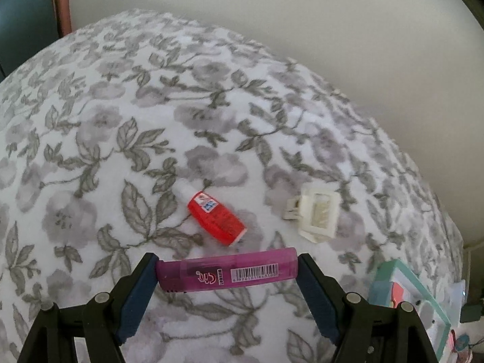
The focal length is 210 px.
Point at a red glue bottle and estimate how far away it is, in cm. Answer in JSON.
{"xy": [217, 217], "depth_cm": 17.4}
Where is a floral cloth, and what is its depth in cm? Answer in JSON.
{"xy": [92, 145], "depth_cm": 19.8}
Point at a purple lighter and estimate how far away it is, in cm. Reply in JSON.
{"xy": [226, 274], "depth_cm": 10.6}
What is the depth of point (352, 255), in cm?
20.3
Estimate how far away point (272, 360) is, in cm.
14.8
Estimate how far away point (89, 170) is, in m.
0.186
